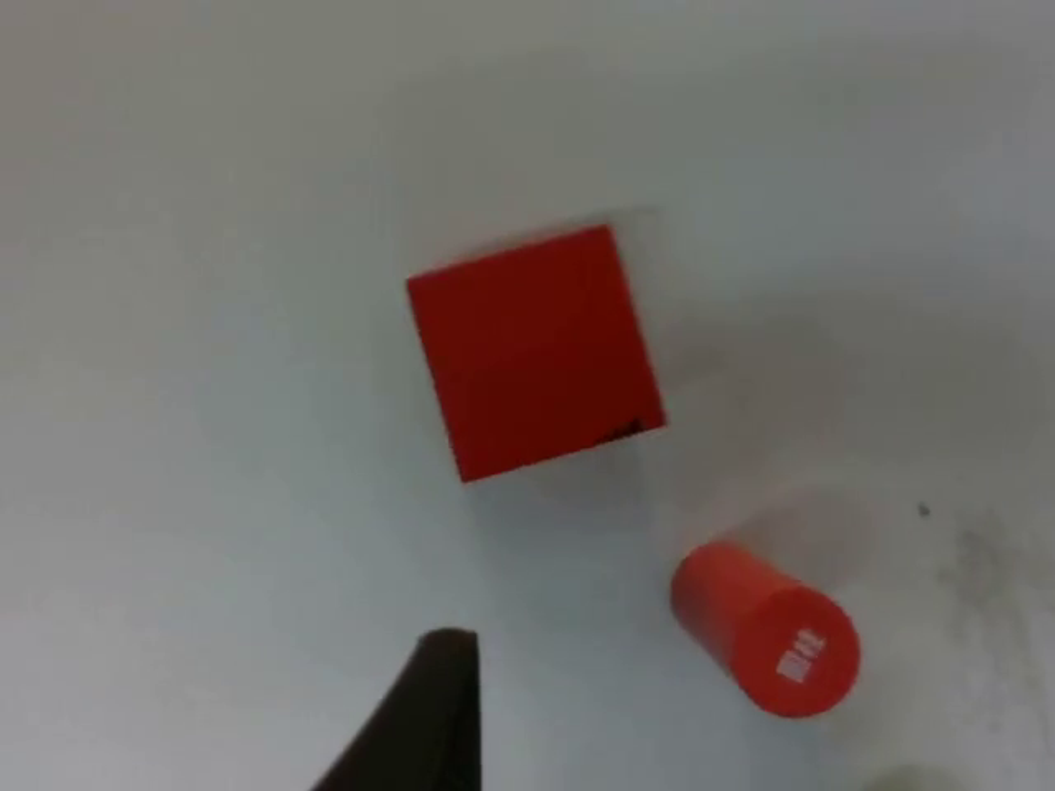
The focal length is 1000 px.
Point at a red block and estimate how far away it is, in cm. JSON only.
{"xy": [529, 333], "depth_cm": 22.9}
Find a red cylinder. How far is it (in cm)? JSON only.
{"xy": [782, 638], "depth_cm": 22.5}
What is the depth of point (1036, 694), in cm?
30.0
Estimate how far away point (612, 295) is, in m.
0.233
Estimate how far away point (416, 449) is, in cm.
27.5
